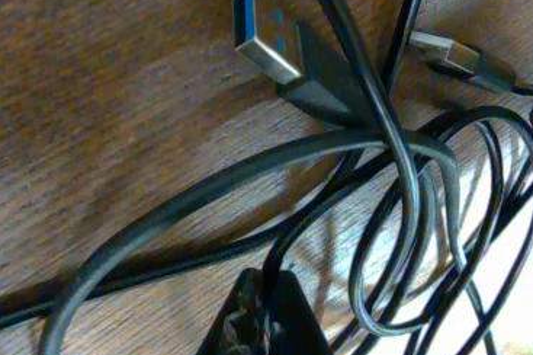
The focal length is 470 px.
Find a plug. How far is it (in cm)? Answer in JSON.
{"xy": [279, 44], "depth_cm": 7.6}
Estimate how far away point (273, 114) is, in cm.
9.6
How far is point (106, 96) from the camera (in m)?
0.08
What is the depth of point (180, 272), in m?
0.10
